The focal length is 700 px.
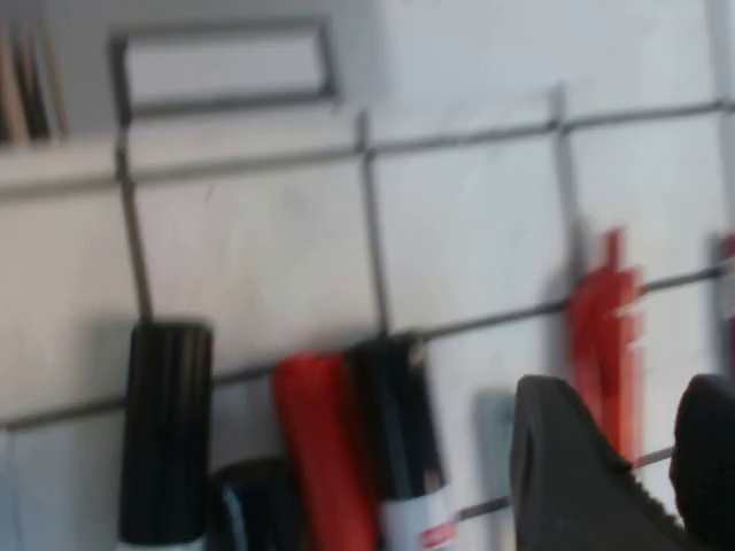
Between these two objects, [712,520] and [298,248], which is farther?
[298,248]

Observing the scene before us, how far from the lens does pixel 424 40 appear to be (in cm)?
15.6

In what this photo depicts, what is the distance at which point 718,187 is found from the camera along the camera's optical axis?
18.3 centimetres

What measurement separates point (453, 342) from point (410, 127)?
5.0cm

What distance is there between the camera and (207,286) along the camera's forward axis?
144 millimetres

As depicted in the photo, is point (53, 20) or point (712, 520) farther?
point (53, 20)

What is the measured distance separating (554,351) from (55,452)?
0.361 feet

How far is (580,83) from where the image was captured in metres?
0.171

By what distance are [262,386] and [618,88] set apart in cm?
11.2

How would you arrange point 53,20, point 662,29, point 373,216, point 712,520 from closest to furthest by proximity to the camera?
point 712,520, point 53,20, point 373,216, point 662,29

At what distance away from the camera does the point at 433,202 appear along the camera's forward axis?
159 mm

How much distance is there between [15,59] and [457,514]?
0.427 feet

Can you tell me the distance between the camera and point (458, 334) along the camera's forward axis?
0.529ft

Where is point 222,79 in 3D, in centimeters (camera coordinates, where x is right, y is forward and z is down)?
(-3.0, 14.3, -4.2)

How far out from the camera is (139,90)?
13.9 centimetres

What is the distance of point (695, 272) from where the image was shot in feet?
0.590

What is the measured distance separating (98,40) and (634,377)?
0.138 metres

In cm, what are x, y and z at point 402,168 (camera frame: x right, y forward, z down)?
(0.7, 15.7, -2.6)

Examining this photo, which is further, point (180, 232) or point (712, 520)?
point (180, 232)

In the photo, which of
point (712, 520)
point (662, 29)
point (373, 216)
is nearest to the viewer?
point (712, 520)

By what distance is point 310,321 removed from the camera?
0.151m

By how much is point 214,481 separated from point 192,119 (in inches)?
2.83

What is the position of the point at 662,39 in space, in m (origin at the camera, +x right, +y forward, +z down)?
(0.074, 0.177, -0.061)
